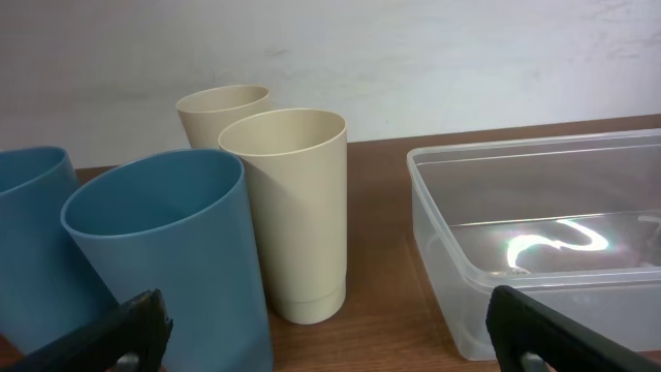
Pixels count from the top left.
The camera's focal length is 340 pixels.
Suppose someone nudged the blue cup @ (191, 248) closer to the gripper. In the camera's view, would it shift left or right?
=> right
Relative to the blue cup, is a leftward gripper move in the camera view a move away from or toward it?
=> toward
